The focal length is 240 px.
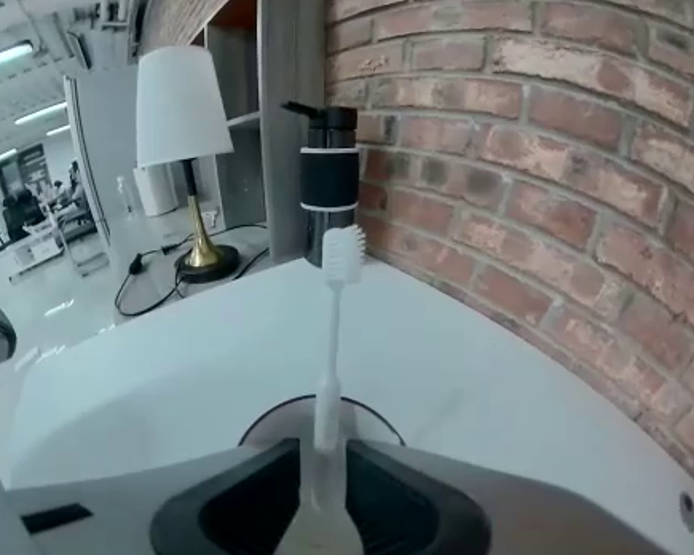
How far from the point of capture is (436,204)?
0.363 meters

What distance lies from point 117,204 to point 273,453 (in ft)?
5.396

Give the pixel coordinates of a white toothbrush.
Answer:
(334, 332)

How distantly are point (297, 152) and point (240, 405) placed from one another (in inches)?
17.38

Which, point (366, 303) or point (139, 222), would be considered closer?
point (366, 303)

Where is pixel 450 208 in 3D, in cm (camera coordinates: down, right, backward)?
(-10.4, 15.1, -34.9)

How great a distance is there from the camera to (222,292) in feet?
1.102

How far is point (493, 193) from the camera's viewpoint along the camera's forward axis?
299mm

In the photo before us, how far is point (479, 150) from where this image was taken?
295 millimetres

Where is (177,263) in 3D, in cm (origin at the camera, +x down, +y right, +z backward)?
(-3.8, -32.3, -40.6)

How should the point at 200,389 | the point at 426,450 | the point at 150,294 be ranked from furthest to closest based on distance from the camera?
the point at 150,294 → the point at 200,389 → the point at 426,450

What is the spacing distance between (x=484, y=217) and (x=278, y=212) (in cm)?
35.3

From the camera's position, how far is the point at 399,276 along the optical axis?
422mm

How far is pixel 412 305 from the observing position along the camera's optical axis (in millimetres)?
351

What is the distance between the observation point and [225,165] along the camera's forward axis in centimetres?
56.7

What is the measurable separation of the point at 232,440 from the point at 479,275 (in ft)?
1.214

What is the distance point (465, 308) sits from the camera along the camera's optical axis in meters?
0.359

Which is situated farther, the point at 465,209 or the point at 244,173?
the point at 244,173
